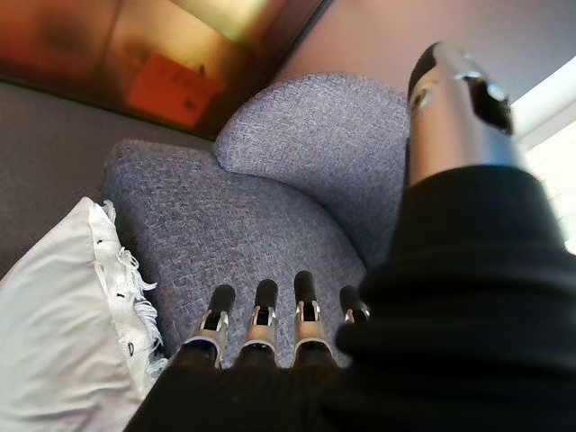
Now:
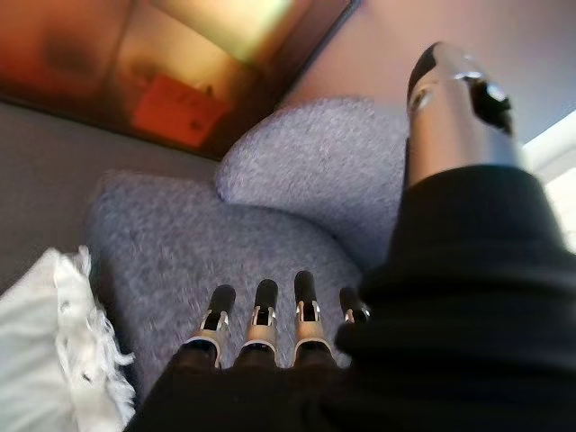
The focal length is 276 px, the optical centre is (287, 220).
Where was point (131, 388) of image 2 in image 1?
[156, 311]
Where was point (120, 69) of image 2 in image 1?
[114, 49]
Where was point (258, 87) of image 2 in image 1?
[250, 67]
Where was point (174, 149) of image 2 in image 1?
[169, 129]
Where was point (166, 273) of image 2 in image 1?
[179, 222]
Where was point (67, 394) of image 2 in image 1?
[106, 306]
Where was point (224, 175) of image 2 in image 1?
[223, 144]
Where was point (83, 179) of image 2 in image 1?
[86, 155]
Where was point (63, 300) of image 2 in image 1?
[97, 237]
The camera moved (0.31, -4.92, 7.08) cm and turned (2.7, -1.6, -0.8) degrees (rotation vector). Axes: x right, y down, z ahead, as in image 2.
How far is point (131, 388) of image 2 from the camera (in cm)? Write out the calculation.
Match in image 1: (156, 311)
Lens distortion: small
Without the rotation = (156, 311) rotated by (-2.7, 1.6, 0.8) degrees = (162, 323)
Shift in y = 323 - 388 = -65 px
Pixels from centre = 323 - 220 = 103 px
Depth = (focal length × move down - pixels from centre × move ahead) / shift = (276 × (-4.92) - 103 × 7.08) / (-65) = (-1357.92 - 729.24) / (-65) = -2087.16 / (-65) = 32.1 cm
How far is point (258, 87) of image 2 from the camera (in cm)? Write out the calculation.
Match in image 1: (250, 67)
Lens distortion: small
Without the rotation = (250, 67) rotated by (-2.7, 1.6, 0.8) degrees = (261, 84)
Shift in x = 261 - 258 = 3 px, too small to triangulate
Estimated depth ≈ 111.1 cm
